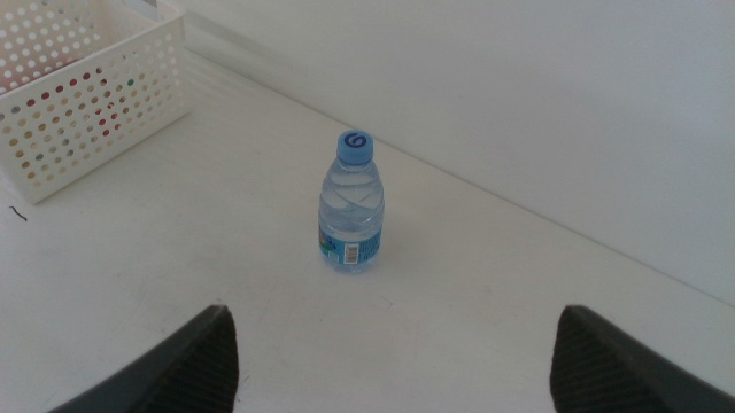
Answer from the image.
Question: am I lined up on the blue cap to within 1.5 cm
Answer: No.

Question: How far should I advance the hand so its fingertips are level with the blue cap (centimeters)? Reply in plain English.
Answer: 33.8 cm along the approach axis.

